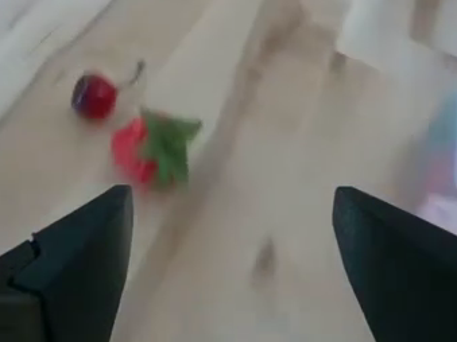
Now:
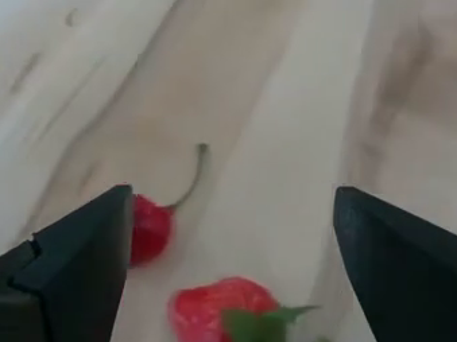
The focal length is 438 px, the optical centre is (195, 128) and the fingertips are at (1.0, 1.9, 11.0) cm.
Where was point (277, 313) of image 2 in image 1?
[179, 125]
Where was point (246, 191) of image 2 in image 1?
[168, 86]
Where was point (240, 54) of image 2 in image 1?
[172, 13]
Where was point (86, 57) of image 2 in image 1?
[63, 9]
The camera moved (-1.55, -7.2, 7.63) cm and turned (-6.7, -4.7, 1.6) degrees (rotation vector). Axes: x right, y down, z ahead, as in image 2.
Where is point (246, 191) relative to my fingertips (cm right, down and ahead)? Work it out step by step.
Same point in image 1: (168, 86)
Lens distortion: small
With the camera's turn undone = (168, 86) rotated by (6.7, 4.7, -1.6) degrees = (202, 34)
Shift in y = 34 - 191 = -157 px
Pixels from centre = 34 - 128 = -94 px
Depth = (focal length * move down - pixels from centre * move ahead) / shift = (438 * (-7.2) - (-94) * 7.63) / (-157) = (-3153.6 - (-717.22)) / (-157) = -2436.38 / (-157) = 15.5 cm
Right of the camera = (x - centre x) * depth / focal length = (246 - 195) * 15.5 / 438 = 1.8 cm
Down from the camera = (y - centre y) * depth / focal length = (191 - 128) * 15.5 / 438 = 2.2 cm
From the fingertips = (right, down, depth) - fingertips = (1.8, 2.2, 15.5) - (1.0, 1.9, 11.0) = (0.8, 0.3, 4.5) cm
Between the fingers? no
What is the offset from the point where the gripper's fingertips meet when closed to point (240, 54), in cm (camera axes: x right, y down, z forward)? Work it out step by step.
Same point in image 1: (172, 13)
Lens distortion: small
With the camera's turn undone = (172, 13) rotated by (6.7, 4.7, -1.6) degrees = (204, -43)
Shift in y = -43 - 54 = -97 px
Pixels from centre = -43 - 128 = -171 px
Depth = (focal length * move down - pixels from centre * move ahead) / shift = (438 * (-7.2) - (-171) * 7.63) / (-97) = (-3153.6 - (-1304.73)) / (-97) = -1848.87 / (-97) = 19.1 cm
Right of the camera = (x - centre x) * depth / focal length = (240 - 195) * 19.1 / 438 = 2.0 cm
Down from the camera = (y - centre y) * depth / focal length = (54 - 128) * 19.1 / 438 = -3.2 cm
From the fingertips = (right, down, depth) - fingertips = (2.0, -3.2, 19.1) - (1.0, 1.9, 11.0) = (1.0, -5.1, 8.1) cm
Between the fingers? no
